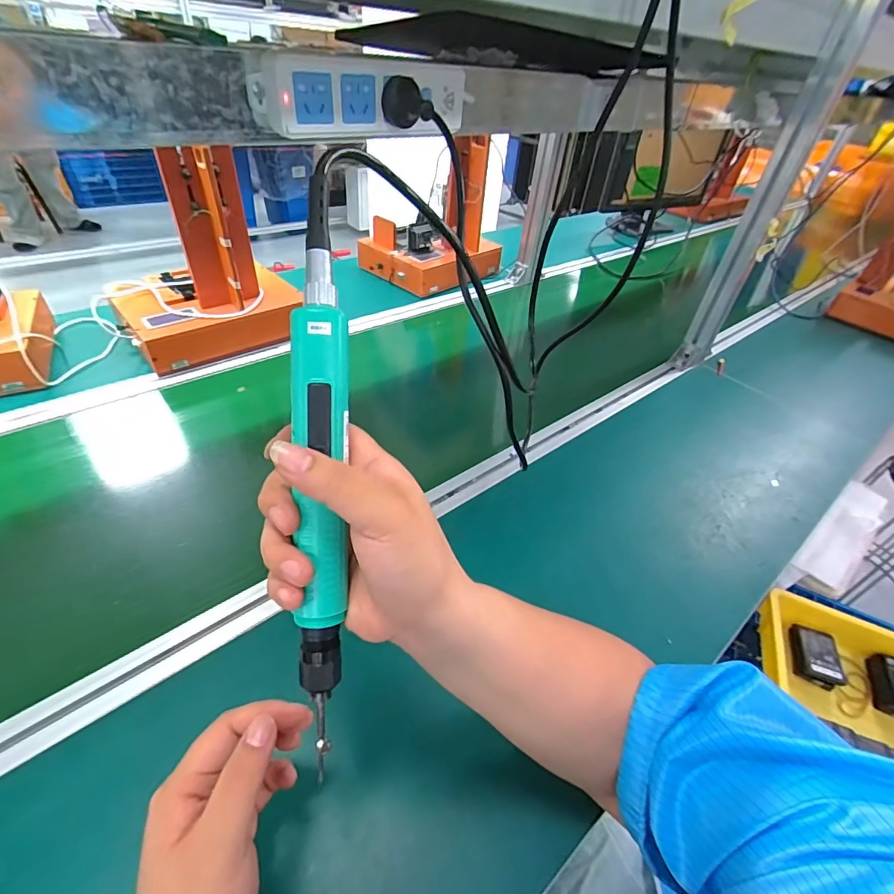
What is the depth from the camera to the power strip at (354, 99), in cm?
40.8
